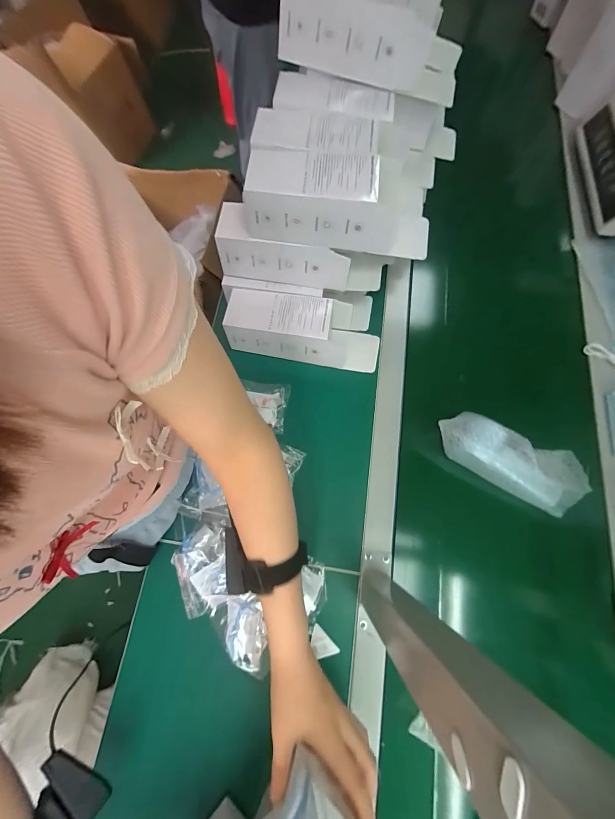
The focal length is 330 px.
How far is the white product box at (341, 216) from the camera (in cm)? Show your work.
Opposite edges: (243, 194), (428, 221)
Real span ≈ 24.7 cm
Span in the image = √((428 − 243)² + (221 − 194)²) = 187 px
Distance = focal length × real span / span in the image = 330 × 24.7 / 187 = 43.6 cm
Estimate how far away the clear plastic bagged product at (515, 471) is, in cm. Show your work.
Opposite edges: (438, 422), (586, 495)
Real span ≈ 23.5 cm
Span in the image = √((586 − 438)² + (495 − 422)²) = 165 px
Distance = focal length × real span / span in the image = 330 × 23.5 / 165 = 47.0 cm
